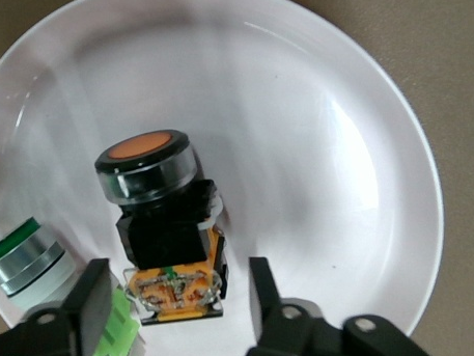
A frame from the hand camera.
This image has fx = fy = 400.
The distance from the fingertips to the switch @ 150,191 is 5 centimetres.
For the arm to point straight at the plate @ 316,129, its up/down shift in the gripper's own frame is 6 centimetres up.
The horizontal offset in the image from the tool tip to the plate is 5 centimetres right.
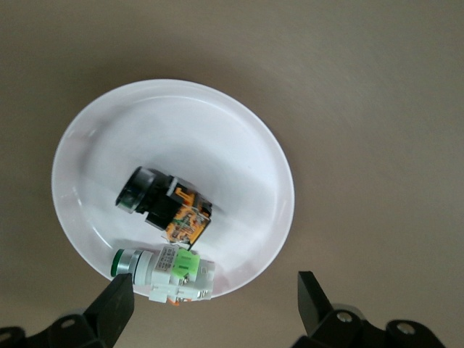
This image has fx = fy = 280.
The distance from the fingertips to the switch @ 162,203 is 7 centimetres.
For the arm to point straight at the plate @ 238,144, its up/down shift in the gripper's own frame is 8 centimetres up.
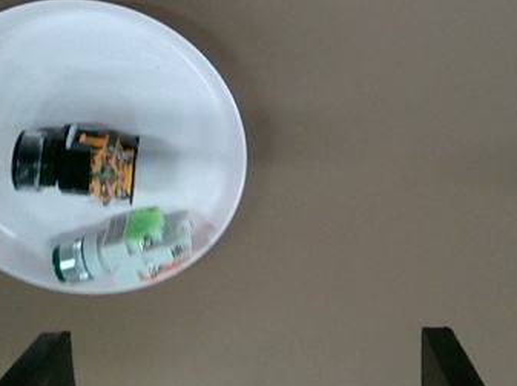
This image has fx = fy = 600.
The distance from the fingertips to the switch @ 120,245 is 19 centimetres.
